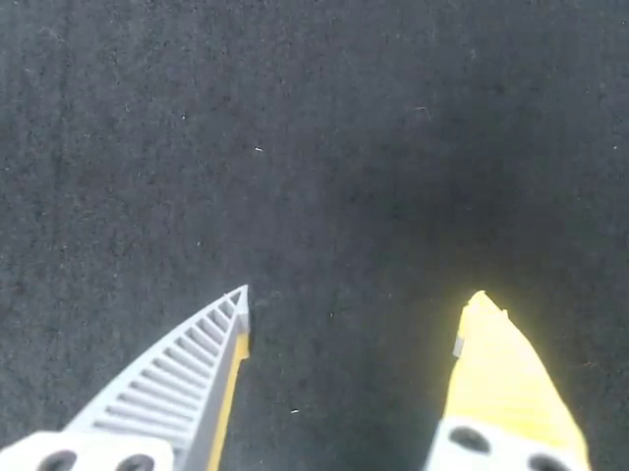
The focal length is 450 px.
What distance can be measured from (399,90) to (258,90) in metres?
0.08

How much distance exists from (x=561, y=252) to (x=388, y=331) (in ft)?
0.36

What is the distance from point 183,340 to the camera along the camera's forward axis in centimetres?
10.7

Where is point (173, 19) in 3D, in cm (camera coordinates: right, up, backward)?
(-7.1, 11.5, -24.5)

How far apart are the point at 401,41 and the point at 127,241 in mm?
188

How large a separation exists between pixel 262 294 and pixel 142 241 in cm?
7.1

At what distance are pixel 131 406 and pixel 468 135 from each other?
22.7 centimetres

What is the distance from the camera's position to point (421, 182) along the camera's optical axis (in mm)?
251

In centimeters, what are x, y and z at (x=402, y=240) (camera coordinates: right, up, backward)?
(5.6, -0.7, -25.0)

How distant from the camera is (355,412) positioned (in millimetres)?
246

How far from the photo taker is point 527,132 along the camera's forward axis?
0.26m

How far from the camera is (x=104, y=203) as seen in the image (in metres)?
0.24

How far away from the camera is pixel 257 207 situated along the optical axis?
0.24 meters

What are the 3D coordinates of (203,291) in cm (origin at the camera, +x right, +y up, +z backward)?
(-5.4, -3.4, -24.3)

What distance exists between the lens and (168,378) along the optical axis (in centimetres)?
9.4

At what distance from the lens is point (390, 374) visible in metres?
0.25

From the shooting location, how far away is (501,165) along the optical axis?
0.836 ft

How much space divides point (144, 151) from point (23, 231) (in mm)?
76
